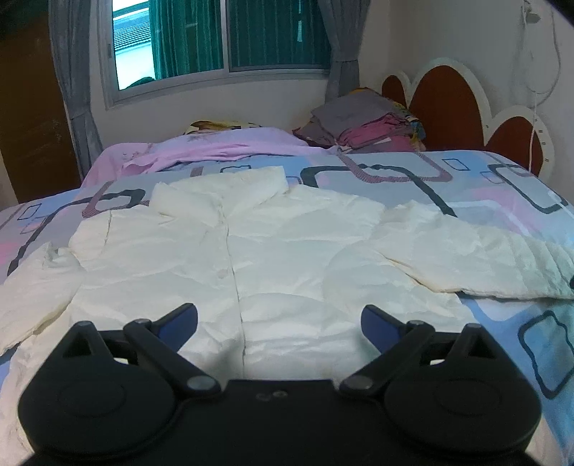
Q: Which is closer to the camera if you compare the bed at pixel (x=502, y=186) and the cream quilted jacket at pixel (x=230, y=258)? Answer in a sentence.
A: That would be the cream quilted jacket.
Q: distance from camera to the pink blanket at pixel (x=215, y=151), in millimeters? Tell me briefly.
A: Around 728 mm.
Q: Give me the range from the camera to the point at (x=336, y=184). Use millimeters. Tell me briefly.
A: Depth: 508 mm.
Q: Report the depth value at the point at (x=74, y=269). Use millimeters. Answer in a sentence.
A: It's about 290 mm away.
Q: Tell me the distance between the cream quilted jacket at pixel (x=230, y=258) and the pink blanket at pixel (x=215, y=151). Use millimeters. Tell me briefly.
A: Close to 518 mm.
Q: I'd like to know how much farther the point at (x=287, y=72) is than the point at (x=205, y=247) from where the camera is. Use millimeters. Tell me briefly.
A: Roughly 1348 mm farther from the camera.
